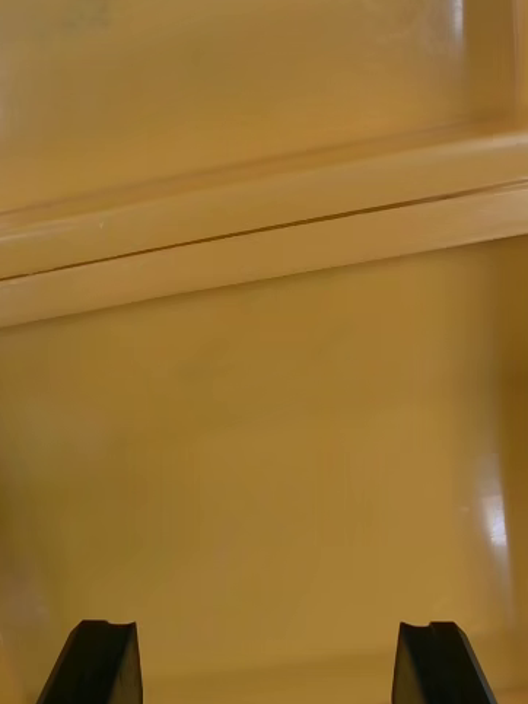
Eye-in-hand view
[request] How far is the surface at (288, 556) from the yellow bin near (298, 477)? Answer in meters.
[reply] 0.048 m
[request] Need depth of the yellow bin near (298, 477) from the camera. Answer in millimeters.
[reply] 285 mm
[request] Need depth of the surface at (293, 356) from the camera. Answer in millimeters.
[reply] 265 mm
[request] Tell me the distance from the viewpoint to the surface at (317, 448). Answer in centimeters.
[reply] 28.0 cm
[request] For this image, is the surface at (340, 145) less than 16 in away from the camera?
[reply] yes
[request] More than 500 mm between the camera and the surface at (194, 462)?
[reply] no
